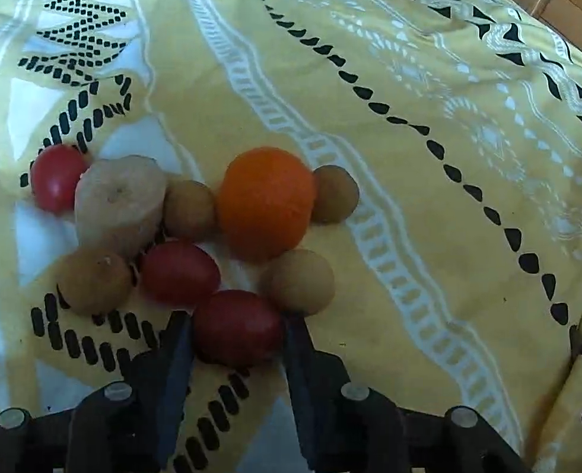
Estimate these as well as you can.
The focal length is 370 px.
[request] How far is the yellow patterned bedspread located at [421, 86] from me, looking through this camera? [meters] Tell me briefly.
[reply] The distance from the camera to the yellow patterned bedspread located at [421, 86] is 0.292 meters.
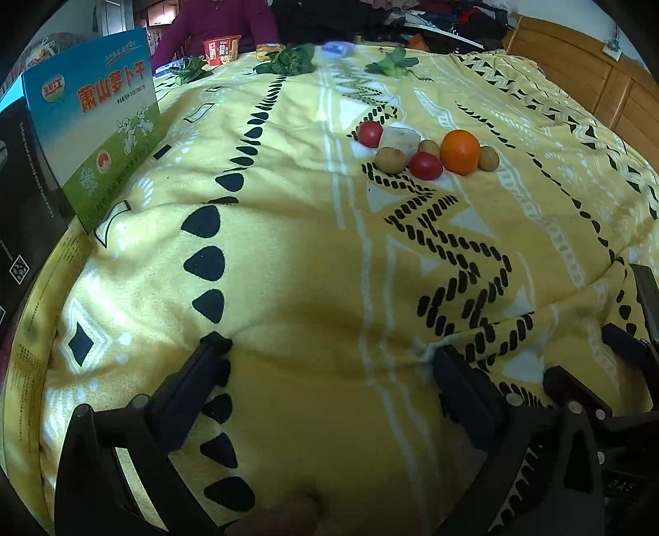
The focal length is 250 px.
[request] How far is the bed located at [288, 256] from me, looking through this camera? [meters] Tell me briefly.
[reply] The distance from the camera to the bed located at [288, 256] is 0.104 meters.
